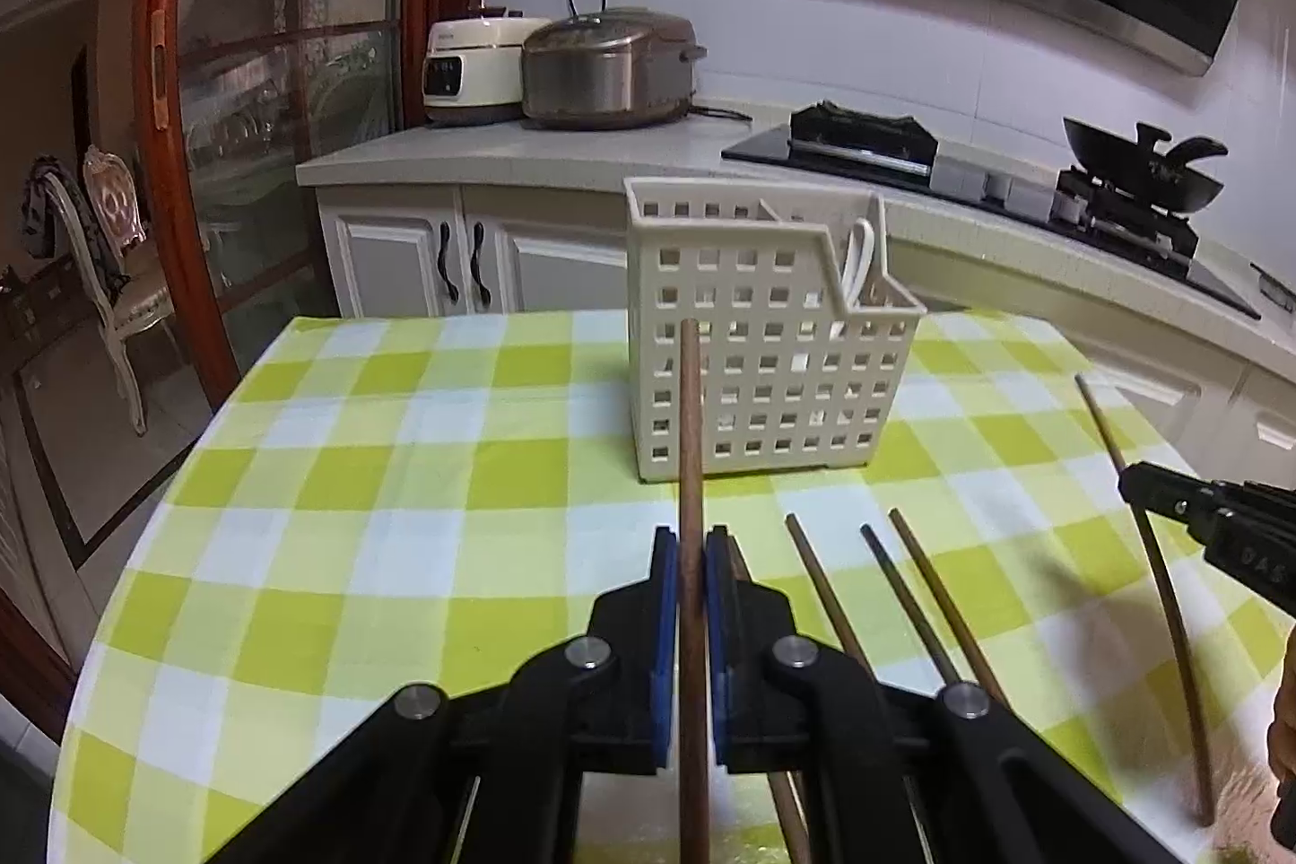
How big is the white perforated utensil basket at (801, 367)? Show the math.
Actual span ≈ 16.3 cm
Edge pixels: (773, 182), (780, 468)
Span in the image = √((780 − 773)² + (468 − 182)²) = 286 px
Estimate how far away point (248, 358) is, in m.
0.89
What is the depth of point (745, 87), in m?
1.02
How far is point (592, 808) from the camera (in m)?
0.16
